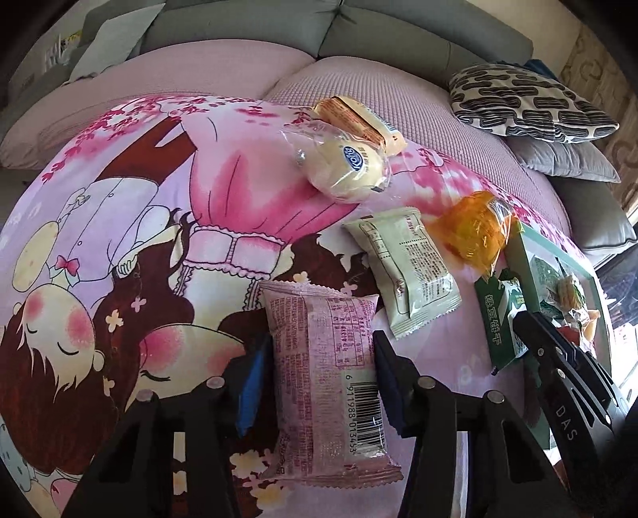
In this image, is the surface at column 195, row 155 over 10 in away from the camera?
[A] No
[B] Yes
[A]
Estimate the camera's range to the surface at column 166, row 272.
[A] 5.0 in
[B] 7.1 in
[A]
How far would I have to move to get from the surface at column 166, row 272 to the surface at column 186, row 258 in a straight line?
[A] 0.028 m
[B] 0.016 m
[B]
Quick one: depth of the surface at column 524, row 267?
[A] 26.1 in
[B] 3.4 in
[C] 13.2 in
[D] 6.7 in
[D]
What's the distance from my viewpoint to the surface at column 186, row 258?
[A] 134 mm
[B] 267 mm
[A]
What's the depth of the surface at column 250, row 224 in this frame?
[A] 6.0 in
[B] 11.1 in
[A]
